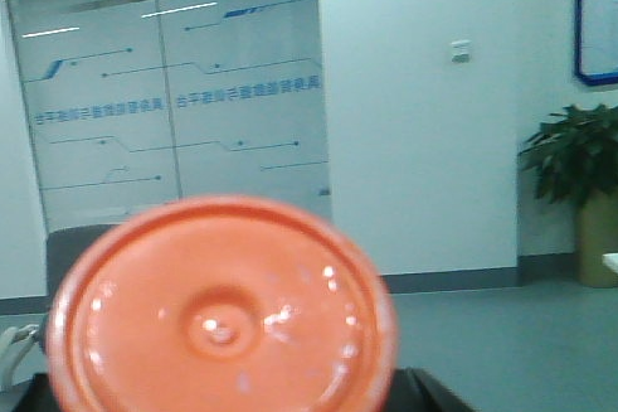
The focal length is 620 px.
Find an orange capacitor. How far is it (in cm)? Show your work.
Location: (222, 334)
Edges: (50, 381), (389, 381)
Size in pixels = 389 − 50 = 339 px
Real size ≈ 4.6 cm
Distance from the camera = focal length × real size / size in pixels = 620 × 4.6 / 339 = 8.4 cm
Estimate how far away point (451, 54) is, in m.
3.279
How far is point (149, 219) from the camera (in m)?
0.103
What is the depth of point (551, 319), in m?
2.800
